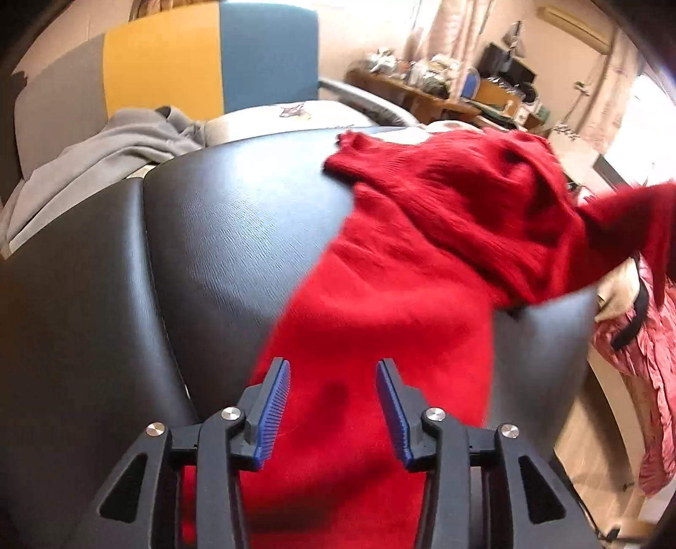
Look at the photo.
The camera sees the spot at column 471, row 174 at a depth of 9 inches.
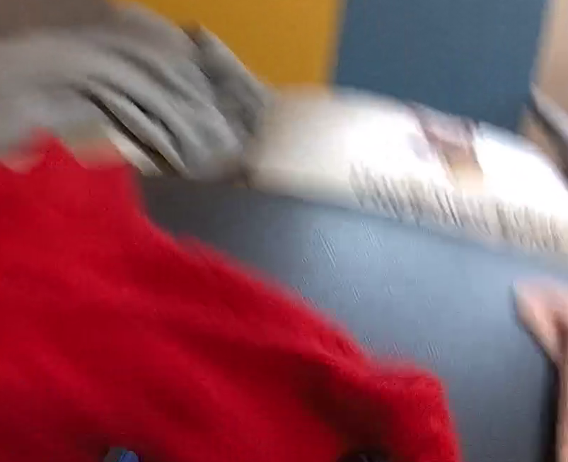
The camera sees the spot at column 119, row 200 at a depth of 9 inches.
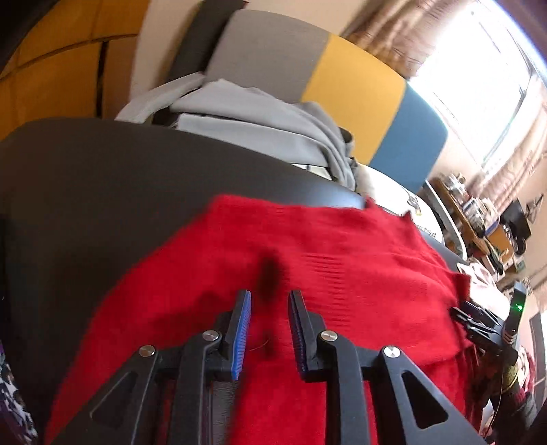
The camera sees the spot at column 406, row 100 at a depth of 24 inches.
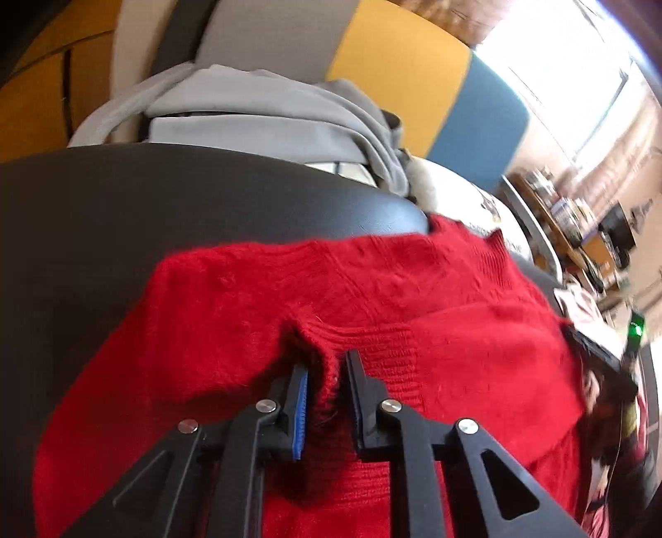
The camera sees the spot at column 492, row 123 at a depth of 24 inches.
